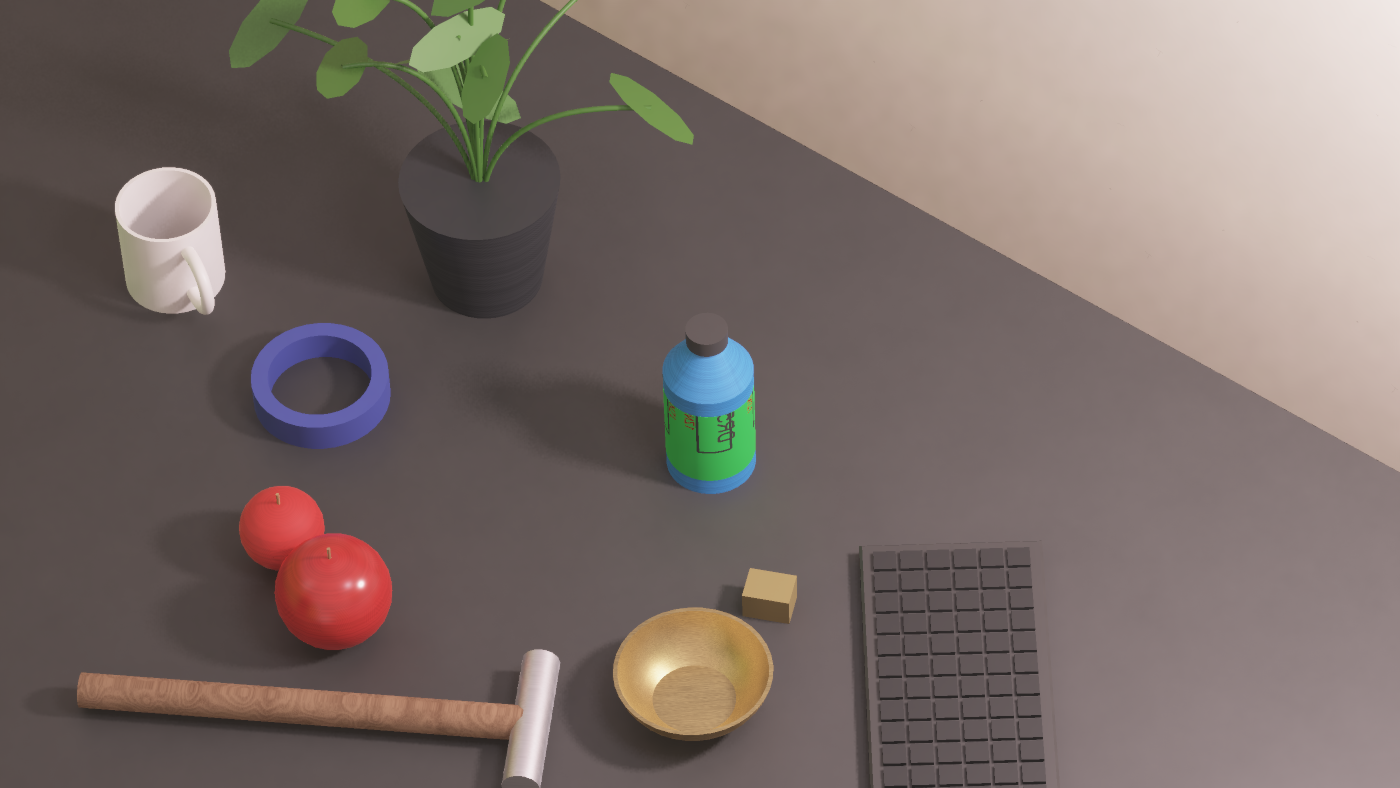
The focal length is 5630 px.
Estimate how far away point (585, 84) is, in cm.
432.0
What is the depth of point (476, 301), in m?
4.15
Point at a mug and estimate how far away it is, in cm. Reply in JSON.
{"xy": [170, 241], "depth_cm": 411.9}
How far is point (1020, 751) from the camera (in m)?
3.88
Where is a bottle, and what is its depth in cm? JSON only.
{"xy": [709, 408], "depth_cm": 398.2}
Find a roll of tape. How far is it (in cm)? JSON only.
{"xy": [324, 424], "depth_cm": 407.4}
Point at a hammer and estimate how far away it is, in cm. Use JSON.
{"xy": [355, 709], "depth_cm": 390.7}
